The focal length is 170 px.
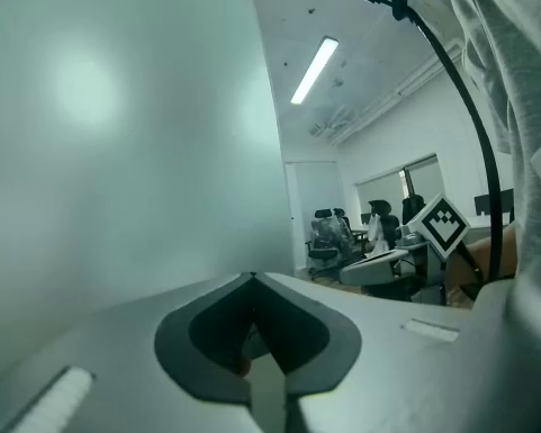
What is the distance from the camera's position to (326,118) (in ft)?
11.458

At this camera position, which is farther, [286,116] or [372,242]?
[286,116]

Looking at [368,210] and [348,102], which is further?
[368,210]

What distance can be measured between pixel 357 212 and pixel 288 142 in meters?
2.347

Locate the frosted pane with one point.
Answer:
(86, 133)

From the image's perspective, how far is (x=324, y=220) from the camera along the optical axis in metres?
3.228

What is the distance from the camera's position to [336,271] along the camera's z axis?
2.885 meters

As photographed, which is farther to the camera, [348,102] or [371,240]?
[348,102]

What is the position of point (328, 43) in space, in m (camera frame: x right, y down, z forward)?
(0.707, -1.858, 1.247)

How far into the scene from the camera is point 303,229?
357.9 centimetres

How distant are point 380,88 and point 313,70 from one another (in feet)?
6.344

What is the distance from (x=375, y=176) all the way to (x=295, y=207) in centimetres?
190.0

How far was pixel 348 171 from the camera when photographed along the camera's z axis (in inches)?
157.71

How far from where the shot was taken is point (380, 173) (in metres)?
3.227

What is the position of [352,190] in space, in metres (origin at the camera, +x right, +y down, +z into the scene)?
(2.016, -0.591, 3.934)

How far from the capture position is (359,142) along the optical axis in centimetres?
362.6

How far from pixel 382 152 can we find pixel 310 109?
5.990 ft

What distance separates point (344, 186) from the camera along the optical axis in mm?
3919
